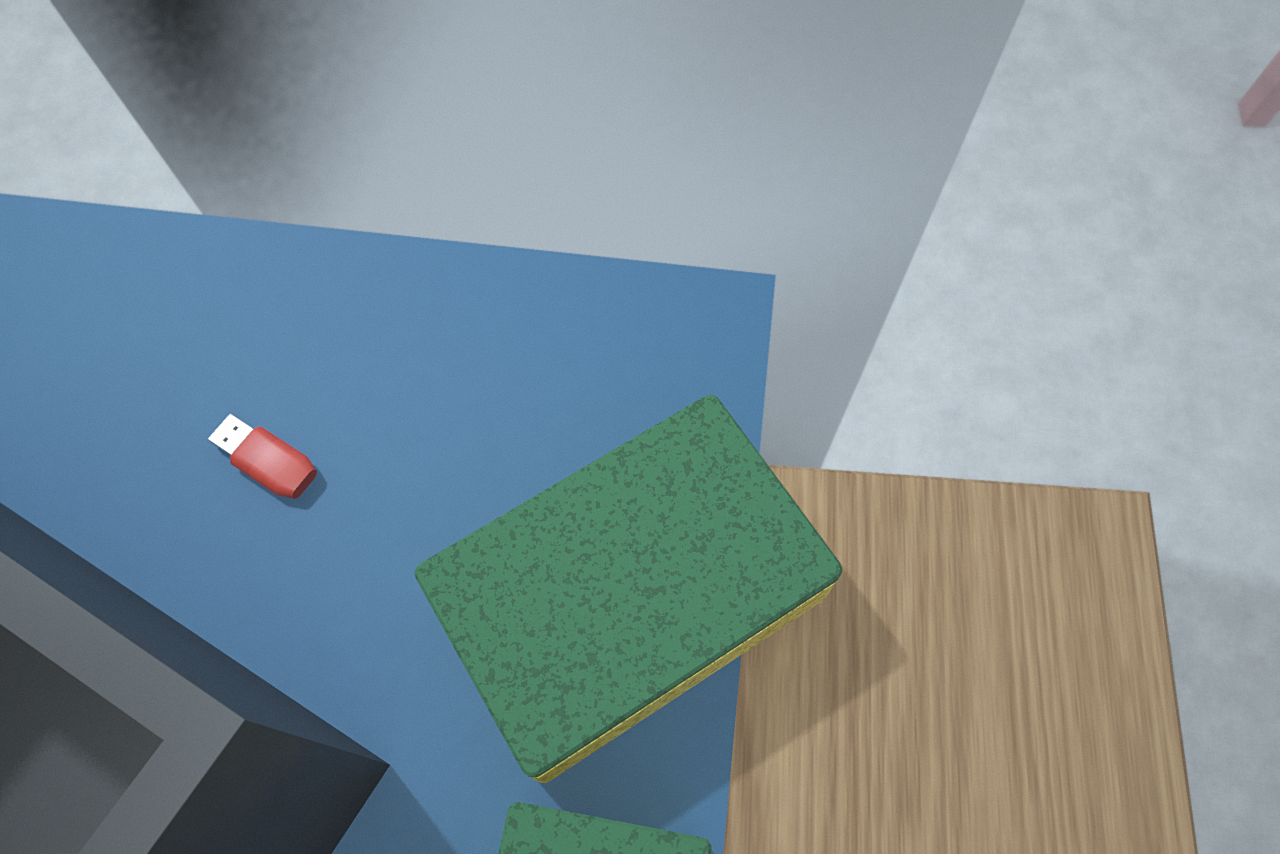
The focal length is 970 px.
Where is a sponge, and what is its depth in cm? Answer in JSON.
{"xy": [626, 585], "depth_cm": 29.8}
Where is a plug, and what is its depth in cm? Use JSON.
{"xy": [264, 457], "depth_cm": 34.4}
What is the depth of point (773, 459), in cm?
122.2
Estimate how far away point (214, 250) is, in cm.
38.9
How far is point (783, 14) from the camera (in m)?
0.58
